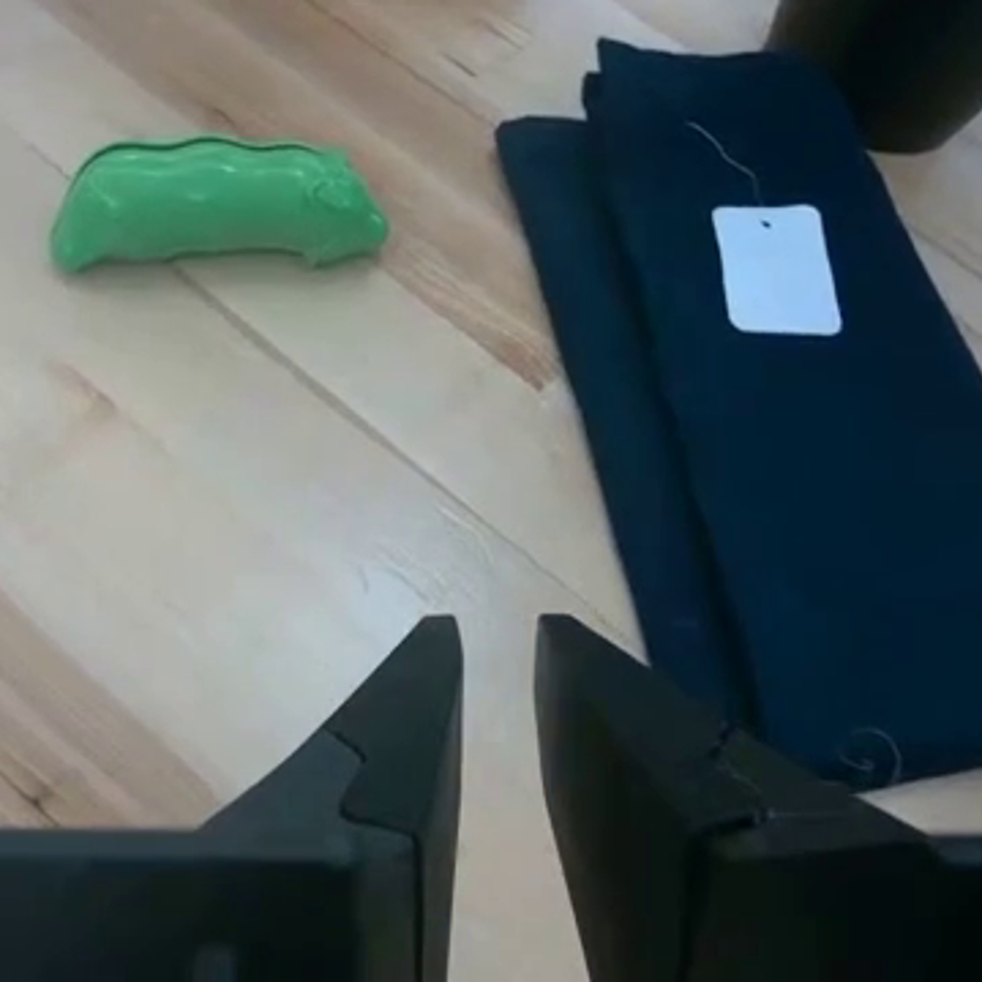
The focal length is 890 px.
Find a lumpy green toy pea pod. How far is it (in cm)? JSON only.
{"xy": [203, 195], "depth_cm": 24.1}
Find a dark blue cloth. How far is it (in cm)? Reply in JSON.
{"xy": [876, 609], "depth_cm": 22.8}
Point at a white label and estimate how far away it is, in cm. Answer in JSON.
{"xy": [778, 276], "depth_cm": 27.9}
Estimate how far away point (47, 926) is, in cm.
3.6
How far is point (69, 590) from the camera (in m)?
0.209
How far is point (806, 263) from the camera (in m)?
0.283
